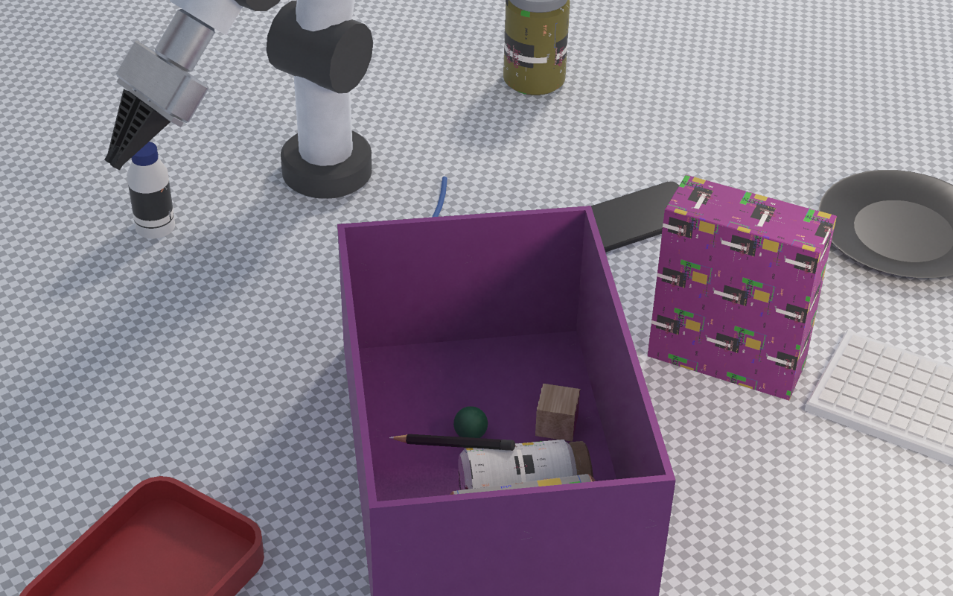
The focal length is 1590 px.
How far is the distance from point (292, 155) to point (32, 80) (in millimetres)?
419

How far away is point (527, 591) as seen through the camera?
1416 millimetres

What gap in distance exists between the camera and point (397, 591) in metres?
1.390

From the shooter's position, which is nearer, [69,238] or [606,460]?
[606,460]

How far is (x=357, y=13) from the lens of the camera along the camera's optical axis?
7.294ft

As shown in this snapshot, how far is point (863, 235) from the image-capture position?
1862mm

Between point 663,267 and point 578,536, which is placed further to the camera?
point 663,267

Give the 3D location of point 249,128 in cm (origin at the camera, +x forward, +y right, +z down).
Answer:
(201.1, -28.8, -21.5)

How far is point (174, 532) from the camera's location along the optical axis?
150.8 cm

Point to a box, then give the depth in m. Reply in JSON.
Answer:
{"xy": [738, 285], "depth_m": 1.592}

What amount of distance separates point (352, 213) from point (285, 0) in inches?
19.70

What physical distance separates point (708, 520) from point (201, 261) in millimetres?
660

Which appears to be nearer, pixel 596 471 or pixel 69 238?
pixel 596 471

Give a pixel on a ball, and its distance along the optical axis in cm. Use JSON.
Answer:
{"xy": [470, 422], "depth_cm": 158.1}

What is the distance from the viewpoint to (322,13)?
5.815ft

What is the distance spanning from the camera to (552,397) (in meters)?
1.598

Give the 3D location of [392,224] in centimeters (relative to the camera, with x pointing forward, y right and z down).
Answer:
(159.8, -8.4, -7.4)

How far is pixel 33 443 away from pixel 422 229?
1.464 feet

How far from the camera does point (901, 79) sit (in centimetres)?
212.0
